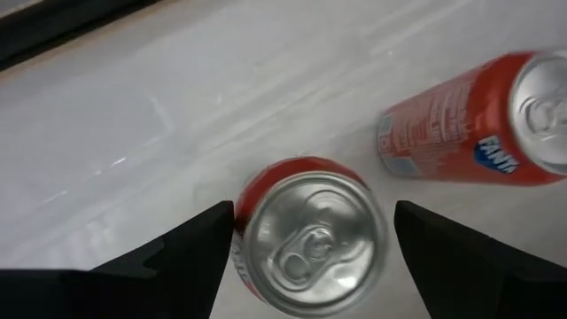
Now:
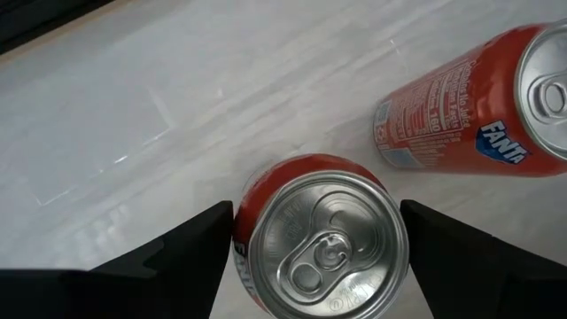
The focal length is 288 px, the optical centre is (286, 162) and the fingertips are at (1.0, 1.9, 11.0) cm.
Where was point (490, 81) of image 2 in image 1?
[486, 99]
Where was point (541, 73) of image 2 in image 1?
[532, 94]
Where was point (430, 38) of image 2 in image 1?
[430, 54]
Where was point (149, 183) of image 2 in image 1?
[147, 186]
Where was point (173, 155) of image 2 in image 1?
[171, 158]
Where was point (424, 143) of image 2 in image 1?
[426, 153]
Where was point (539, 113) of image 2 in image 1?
[530, 130]
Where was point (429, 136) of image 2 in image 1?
[430, 146]
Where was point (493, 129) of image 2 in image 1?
[489, 143]
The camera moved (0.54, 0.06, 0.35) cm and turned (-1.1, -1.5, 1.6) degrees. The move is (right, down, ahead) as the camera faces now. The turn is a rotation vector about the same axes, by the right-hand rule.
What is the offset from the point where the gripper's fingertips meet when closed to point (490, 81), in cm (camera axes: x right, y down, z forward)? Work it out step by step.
Match in image 1: (486, 99)
Lens distortion: small
Corrected for the turn = (486, 99) rotated by (1.1, 1.5, -1.6) degrees = (496, 86)
Shift in x = 496 − 490 = 6 px, too small to triangulate
Depth ≈ 10.8 cm
Right of the camera ≈ 7.8 cm
Down from the camera ≈ -3.1 cm
From the fingertips = (right, down, depth) − fingertips = (7.8, -3.1, 10.8) − (1.0, 1.9, 11.0) = (6.8, -5.0, -0.2) cm
If I closed now, would that point be between the fingertips? no
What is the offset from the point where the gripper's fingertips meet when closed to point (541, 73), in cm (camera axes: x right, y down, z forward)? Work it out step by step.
Match in image 1: (532, 94)
Lens distortion: small
Corrected for the turn = (532, 94) rotated by (1.1, 1.5, -1.6) degrees = (544, 79)
Shift in y = 79 − 73 = 6 px, too small to triangulate
Depth ≈ 9.9 cm
Right of the camera = (x − centre x) × depth / focal length = (541 − 286) × 9.9 / 288 = 8.8 cm
Down from the camera = (y − centre y) × depth / focal length = (73 − 162) × 9.9 / 288 = -3.1 cm
From the fingertips = (right, down, depth) − fingertips = (8.8, -3.1, 9.9) − (1.0, 1.9, 11.0) = (7.8, -5.0, -1.1) cm
If I closed now, would that point be between the fingertips? no
